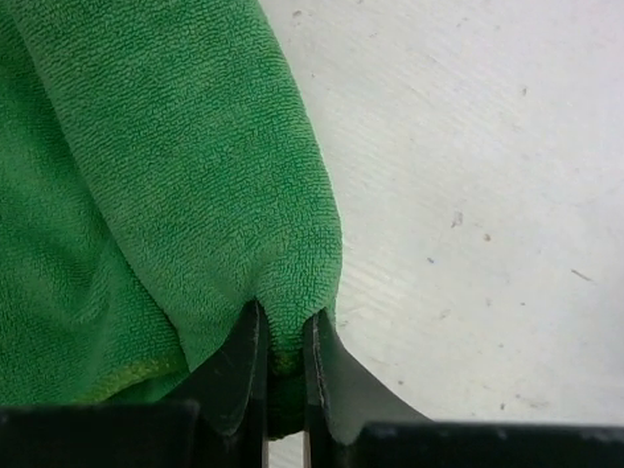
proximity winner pixel 405,265 vs the green towel at 163,127: the green towel at 163,127
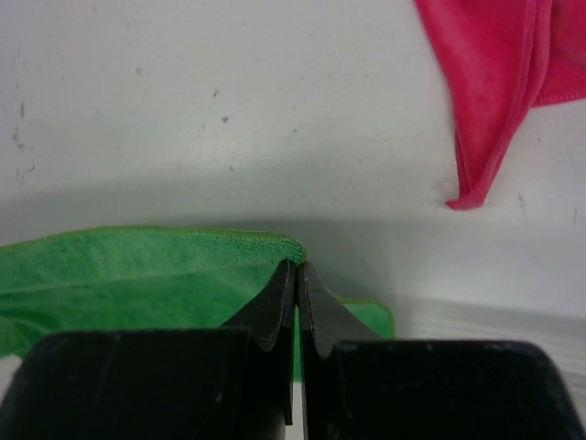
proximity winner the pink towel at 494,73 vs pixel 329,181: the pink towel at 494,73
